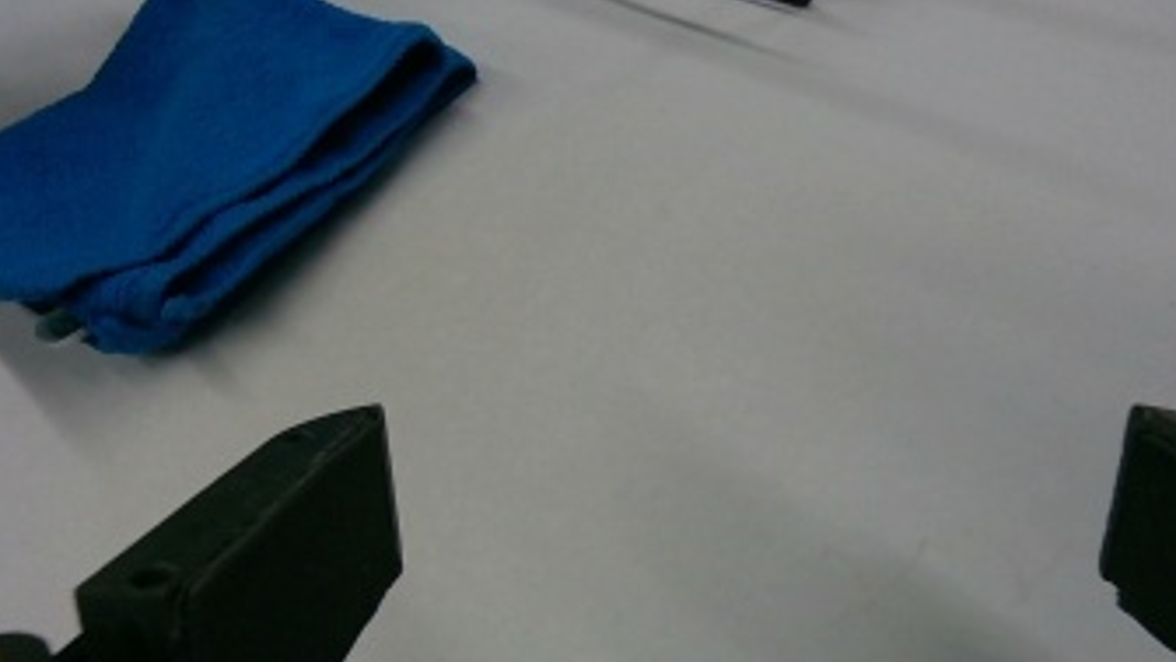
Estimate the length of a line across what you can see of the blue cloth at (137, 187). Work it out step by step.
Physical span ~ 13.8 cm
Edges: (9, 300), (341, 9)
Apparent span = sqrt((341 - 9)**2 + (300 - 9)**2) = 441 px
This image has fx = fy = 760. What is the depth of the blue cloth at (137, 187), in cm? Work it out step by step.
Depth = focal length * physical span / apparent span = 760 * 13.8 / 441 = 23.8 cm
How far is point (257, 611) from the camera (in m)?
0.064
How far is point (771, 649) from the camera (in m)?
0.136
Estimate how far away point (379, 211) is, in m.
0.232
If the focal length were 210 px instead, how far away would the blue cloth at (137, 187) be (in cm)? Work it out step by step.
Depth = focal length * physical span / apparent span = 210 * 13.8 / 441 = 6.6 cm
